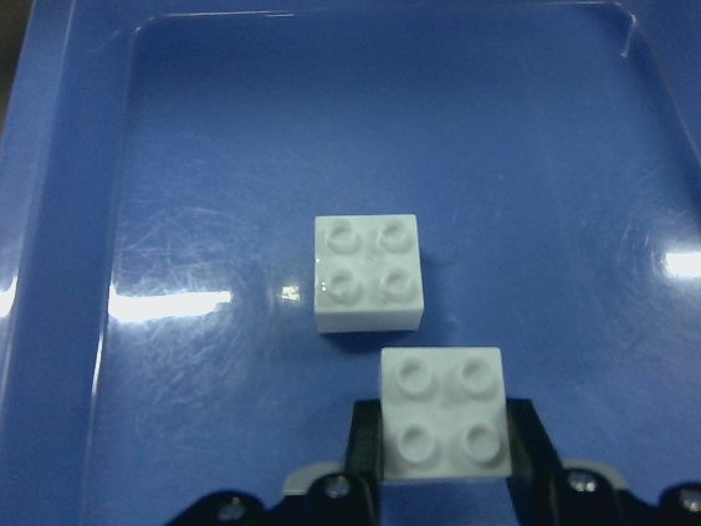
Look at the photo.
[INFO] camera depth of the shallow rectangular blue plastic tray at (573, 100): 9.3 in
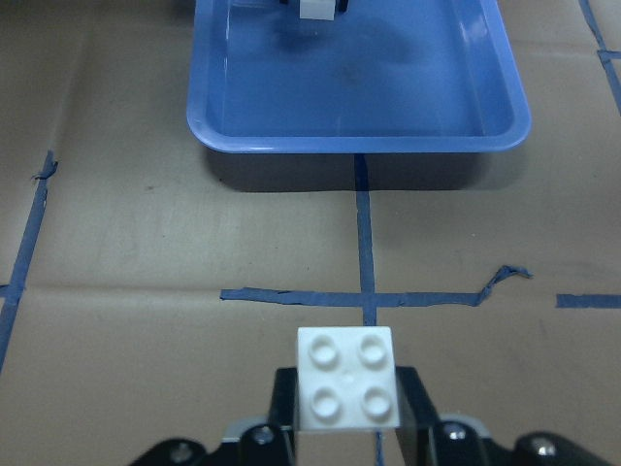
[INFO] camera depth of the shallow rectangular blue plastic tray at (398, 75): 15.8 in
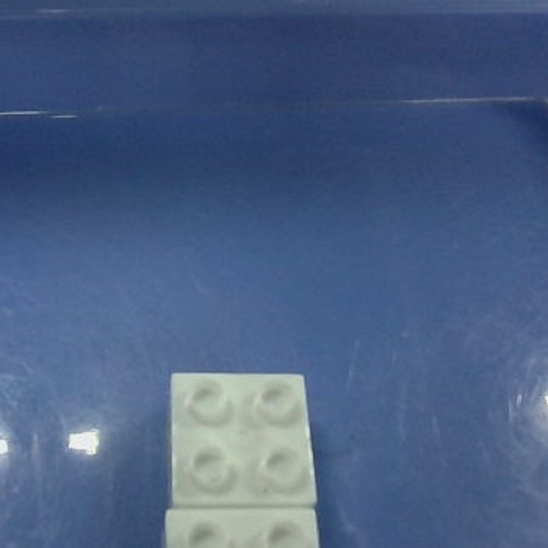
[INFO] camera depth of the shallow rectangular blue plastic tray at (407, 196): 9.0 in
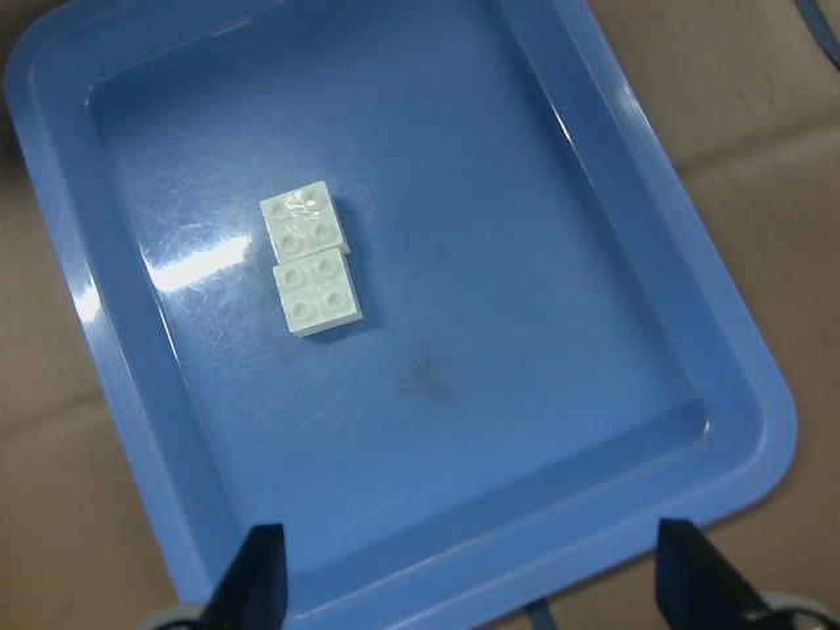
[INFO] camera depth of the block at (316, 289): 10.9 in
